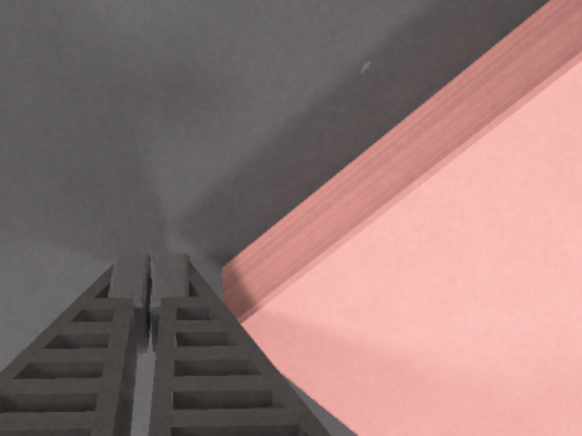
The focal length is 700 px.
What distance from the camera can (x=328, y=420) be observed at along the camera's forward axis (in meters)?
0.166

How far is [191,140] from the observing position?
4.96 inches

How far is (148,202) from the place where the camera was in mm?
131

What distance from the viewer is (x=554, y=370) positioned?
137mm

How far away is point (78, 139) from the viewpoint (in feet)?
0.404

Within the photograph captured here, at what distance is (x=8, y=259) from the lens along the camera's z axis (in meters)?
0.134

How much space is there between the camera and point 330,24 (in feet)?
0.389

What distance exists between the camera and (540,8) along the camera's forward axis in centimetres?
12.1
